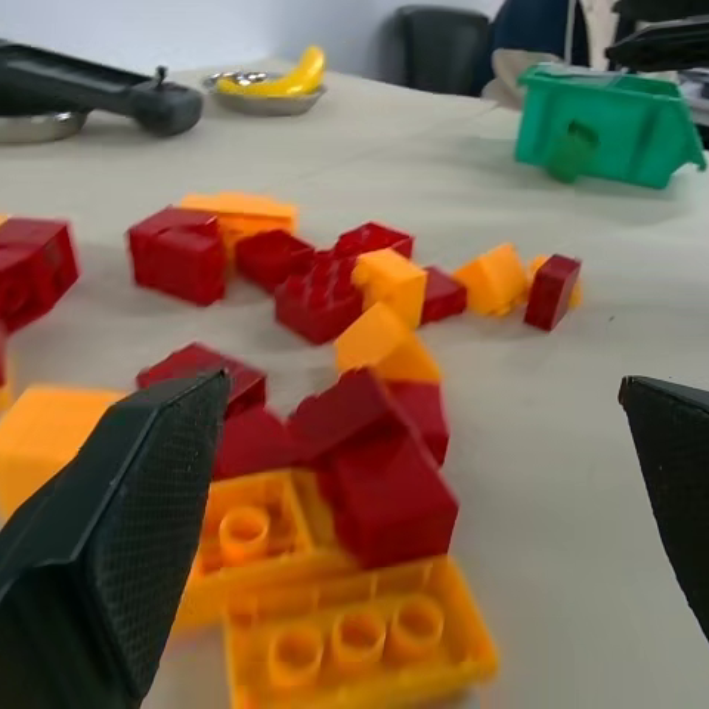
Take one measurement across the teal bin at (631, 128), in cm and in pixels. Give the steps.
True span ≈ 15.4 cm
Endpoints: (521, 120), (696, 134)
Span in pixels = √((696 - 521)² + (134 - 120)²) = 176 px
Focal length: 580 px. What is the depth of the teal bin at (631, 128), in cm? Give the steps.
Depth = focal length × true span / span in pixels = 580 × 15.4 / 176 = 50.8 cm
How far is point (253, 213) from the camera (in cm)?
31.6
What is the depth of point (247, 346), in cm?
26.2
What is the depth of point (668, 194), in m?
0.534
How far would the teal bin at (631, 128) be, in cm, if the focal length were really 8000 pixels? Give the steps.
Depth = focal length × true span / span in pixels = 8000 × 15.4 / 176 = 700.0 cm
